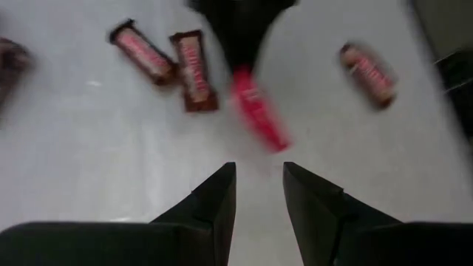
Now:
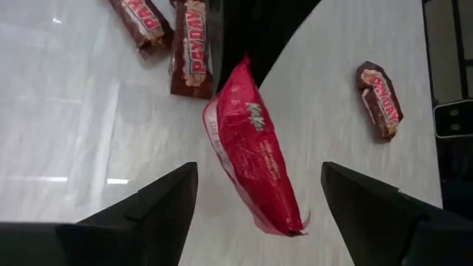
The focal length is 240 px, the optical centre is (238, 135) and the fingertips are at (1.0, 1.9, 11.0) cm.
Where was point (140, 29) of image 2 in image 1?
[153, 70]
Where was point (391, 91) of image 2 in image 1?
[376, 62]
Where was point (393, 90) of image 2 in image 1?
[381, 60]
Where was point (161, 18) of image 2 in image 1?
[167, 58]
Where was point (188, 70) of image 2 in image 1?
[194, 90]
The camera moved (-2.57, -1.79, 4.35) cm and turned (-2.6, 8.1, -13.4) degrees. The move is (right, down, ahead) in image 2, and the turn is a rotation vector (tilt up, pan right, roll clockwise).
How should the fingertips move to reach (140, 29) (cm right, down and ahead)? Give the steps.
In image 1: (153, 70)
Lens distortion: small
Corrected for the turn = (153, 70) rotated by (2.6, -8.1, 13.4) degrees = (132, 30)
Parallax in x = 132 − 140 = -8 px, too small to triangulate
Depth by eye ≈ 19.5 cm
Right of the camera ≈ -8.1 cm
Down from the camera ≈ -8.7 cm
Offset = (right, down, depth) − fingertips = (-8.1, -8.7, 19.5) − (1.0, 1.9, 11.0) = (-9.1, -10.6, 8.5) cm
If I closed now, would that point be between the fingertips? no
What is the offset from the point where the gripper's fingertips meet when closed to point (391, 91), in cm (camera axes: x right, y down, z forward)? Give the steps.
In image 1: (376, 62)
Lens distortion: small
Corrected for the turn = (376, 62) rotated by (2.6, -8.1, 13.4) degrees = (349, 84)
Parallax in x = 349 − 391 = -42 px
Pixels from centre = 349 − 238 = 111 px
Depth = (focal length × move right − pixels from centre × move ahead) / parallax = (240 × (-2.57) − 111 × 4.35) / (-42) = (-616.8 − 482.85) / (-42) = -1099.65 / (-42) = 26.2 cm
Right of the camera ≈ 16.9 cm
Down from the camera ≈ -4.8 cm
Offset = (right, down, depth) − fingertips = (16.9, -4.8, 26.2) − (1.0, 1.9, 11.0) = (15.9, -6.7, 15.2) cm
If I closed now, would that point be between the fingertips? no
